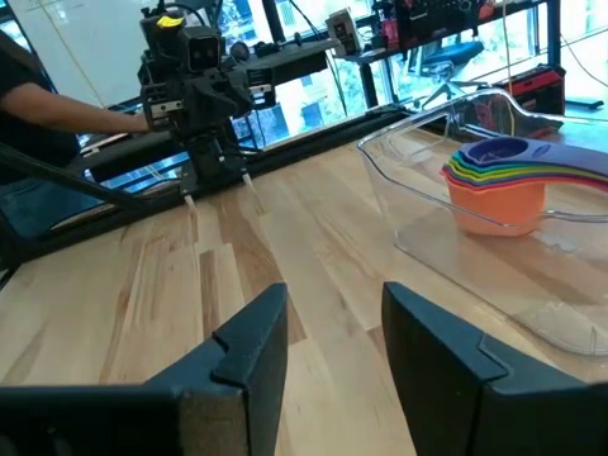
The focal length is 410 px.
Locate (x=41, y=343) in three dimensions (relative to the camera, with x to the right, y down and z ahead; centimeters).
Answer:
(-29.0, 12.8, 44.6)

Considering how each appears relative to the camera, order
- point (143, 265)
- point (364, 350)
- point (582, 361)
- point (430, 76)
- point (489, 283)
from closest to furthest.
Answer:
1. point (582, 361)
2. point (364, 350)
3. point (489, 283)
4. point (143, 265)
5. point (430, 76)

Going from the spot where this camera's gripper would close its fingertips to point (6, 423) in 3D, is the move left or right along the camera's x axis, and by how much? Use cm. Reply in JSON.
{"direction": "left", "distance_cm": 3.5}

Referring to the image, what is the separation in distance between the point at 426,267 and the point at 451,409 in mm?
319

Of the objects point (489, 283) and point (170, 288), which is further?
point (170, 288)

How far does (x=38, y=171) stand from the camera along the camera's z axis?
0.665 metres

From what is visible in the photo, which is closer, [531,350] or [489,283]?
[531,350]

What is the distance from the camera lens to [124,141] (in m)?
1.125

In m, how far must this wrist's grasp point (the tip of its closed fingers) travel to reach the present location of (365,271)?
0.293

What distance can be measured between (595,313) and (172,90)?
1.640ft

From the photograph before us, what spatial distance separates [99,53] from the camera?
8.792 ft

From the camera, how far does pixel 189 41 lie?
51.5cm

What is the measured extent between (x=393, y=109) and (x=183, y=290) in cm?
55.8

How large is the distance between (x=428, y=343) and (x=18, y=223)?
835mm

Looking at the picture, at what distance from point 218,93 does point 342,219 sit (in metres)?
0.232

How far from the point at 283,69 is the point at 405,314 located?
1.100 m

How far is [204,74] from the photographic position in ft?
1.777

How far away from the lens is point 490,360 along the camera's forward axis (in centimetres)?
6.5

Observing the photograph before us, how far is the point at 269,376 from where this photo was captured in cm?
7.3

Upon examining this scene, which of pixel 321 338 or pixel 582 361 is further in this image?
pixel 321 338

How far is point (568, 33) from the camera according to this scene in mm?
3525

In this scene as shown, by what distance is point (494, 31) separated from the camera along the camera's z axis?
9.517 feet

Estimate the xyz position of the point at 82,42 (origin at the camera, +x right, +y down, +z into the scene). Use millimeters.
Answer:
(-1441, -1210, 2641)

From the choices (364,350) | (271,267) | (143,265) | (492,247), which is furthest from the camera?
(143,265)

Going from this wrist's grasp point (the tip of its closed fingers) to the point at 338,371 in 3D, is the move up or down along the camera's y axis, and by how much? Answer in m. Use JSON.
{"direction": "down", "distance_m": 0.086}

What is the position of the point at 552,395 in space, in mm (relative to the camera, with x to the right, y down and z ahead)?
(28, 19, 46)

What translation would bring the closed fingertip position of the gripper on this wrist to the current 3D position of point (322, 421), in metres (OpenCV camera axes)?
(0.002, 0.107, 0.158)
